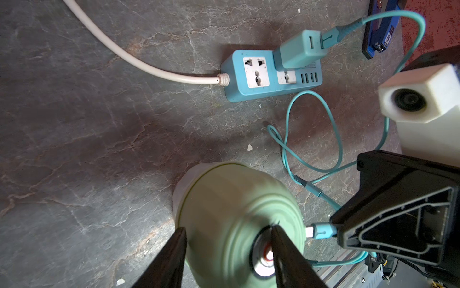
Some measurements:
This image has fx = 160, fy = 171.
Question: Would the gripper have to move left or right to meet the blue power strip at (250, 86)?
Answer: right

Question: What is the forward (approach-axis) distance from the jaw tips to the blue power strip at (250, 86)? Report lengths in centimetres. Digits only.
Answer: 13.5

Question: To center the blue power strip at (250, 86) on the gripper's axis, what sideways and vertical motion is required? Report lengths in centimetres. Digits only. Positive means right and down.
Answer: (2.5, -5.7)

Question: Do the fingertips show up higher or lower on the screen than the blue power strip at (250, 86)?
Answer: lower

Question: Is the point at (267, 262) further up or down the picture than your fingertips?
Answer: down

